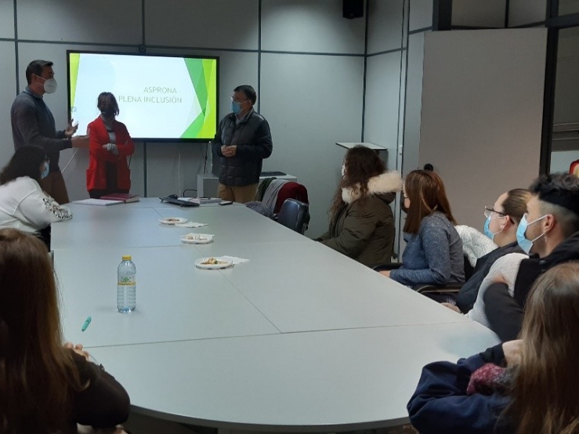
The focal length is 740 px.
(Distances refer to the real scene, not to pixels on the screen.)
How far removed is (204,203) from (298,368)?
409 cm

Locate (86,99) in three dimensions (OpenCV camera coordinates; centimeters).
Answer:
(-199, -116, 719)

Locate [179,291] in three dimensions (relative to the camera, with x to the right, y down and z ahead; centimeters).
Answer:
(-43, 30, 291)

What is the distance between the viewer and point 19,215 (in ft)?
15.2

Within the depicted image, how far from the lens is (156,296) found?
2.83m

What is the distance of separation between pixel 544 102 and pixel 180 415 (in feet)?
15.3

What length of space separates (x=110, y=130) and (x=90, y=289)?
4.24 meters

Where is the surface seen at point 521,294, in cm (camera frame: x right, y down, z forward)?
(74, 24, 235)

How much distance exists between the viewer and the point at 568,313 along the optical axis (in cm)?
140

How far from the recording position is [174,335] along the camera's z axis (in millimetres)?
2327

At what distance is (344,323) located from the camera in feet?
8.23

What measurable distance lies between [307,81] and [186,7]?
1.50 metres

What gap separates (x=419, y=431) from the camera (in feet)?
5.36

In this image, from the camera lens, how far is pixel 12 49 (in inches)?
275

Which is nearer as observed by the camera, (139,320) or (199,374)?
(199,374)

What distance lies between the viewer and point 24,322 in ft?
4.46

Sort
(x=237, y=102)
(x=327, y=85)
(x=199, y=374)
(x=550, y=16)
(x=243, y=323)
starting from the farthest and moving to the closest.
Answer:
(x=327, y=85) > (x=237, y=102) > (x=550, y=16) > (x=243, y=323) > (x=199, y=374)

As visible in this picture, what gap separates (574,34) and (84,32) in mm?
4886

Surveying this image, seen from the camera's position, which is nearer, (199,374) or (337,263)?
(199,374)

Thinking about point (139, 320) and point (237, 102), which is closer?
point (139, 320)

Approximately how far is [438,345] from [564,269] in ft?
2.84

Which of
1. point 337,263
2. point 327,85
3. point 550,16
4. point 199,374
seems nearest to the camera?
point 199,374

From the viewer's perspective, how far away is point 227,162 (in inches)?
267
